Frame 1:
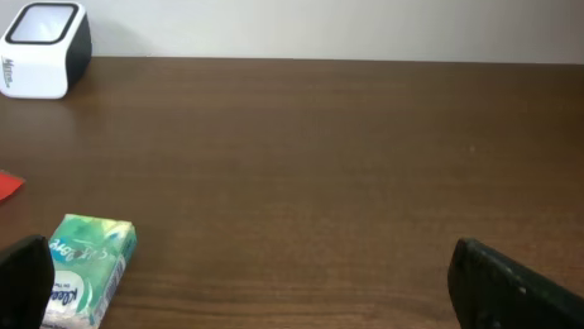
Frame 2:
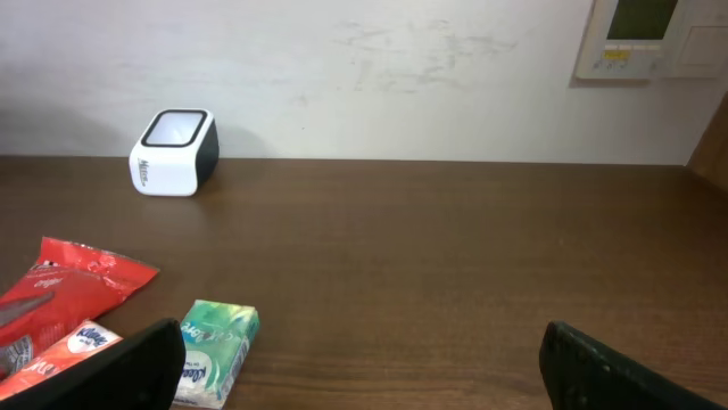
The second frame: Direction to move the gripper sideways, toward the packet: left.
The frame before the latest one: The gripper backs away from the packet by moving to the right.
